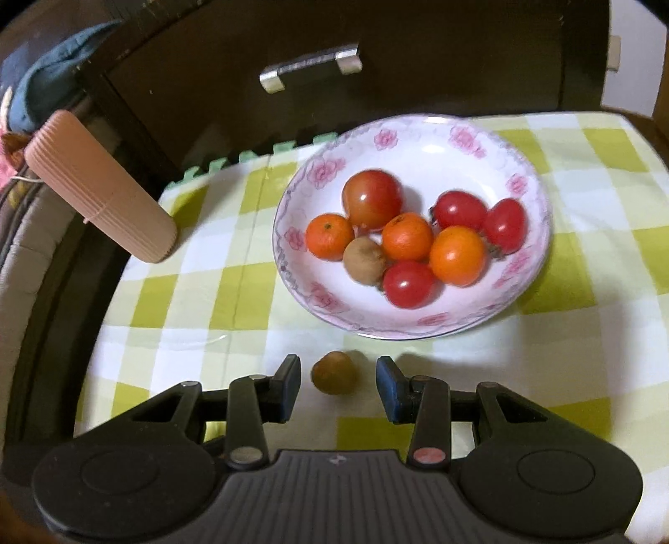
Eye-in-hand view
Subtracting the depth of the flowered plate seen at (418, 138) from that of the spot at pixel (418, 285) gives -5.7 cm.
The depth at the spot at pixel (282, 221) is 21.3 cm.
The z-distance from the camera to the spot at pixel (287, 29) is 18.9 cm.
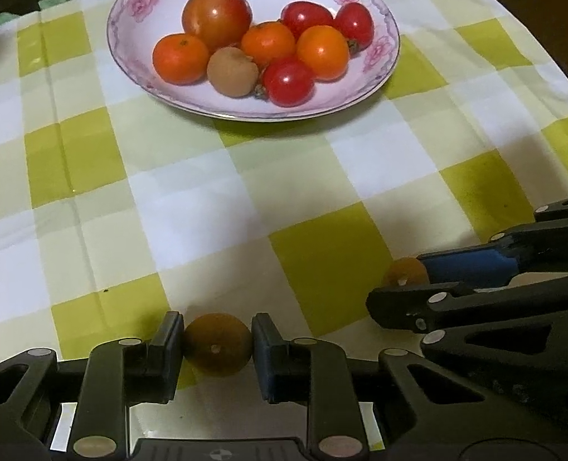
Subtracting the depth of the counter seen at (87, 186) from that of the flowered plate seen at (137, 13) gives 3.4 cm.
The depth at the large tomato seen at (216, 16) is 21.8 cm.
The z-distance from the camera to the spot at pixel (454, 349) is 10.5 cm.
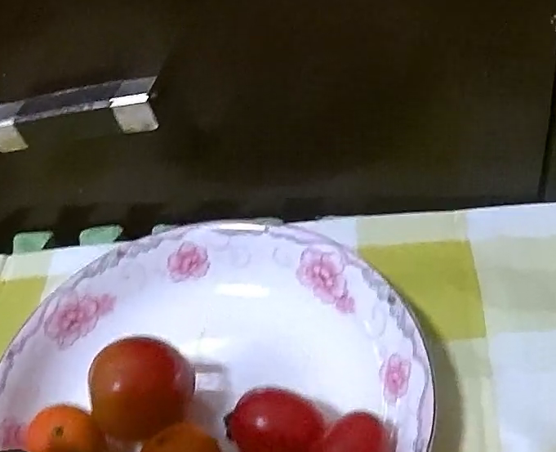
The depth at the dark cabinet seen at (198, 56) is 26.8 cm.
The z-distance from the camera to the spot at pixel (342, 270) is 25.4 cm.
